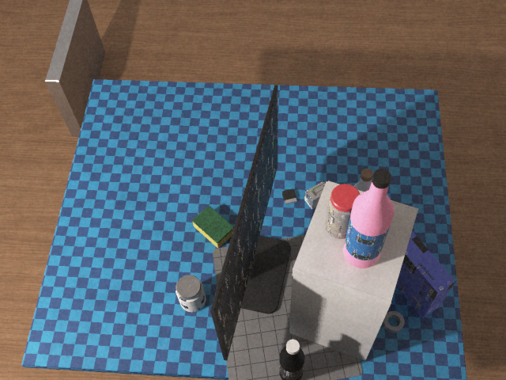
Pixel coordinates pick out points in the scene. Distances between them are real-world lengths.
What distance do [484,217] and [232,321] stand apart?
65.02 inches

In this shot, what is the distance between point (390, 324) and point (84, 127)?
1.125 meters

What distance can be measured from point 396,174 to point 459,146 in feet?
3.813

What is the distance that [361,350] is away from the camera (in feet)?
5.095

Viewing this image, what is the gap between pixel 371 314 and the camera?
4.373 ft

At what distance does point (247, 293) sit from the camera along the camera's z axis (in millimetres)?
1706

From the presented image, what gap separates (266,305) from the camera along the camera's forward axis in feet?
5.536

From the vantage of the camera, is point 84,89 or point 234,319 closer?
point 234,319

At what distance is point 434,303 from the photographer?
5.219ft

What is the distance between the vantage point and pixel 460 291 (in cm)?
256.2

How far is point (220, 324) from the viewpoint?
1298 millimetres

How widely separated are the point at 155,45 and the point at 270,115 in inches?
79.53

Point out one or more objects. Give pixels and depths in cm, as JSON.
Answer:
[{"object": "jar", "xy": [340, 210], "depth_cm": 121.9}]

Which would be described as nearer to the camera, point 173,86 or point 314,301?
point 314,301

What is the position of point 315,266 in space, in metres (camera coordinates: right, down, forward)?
(0.128, 0.158, 1.296)

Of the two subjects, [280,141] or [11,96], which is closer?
[280,141]

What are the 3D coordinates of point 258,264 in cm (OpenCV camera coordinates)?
(1.4, 20.8, 174.7)

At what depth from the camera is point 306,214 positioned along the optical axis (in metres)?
1.836
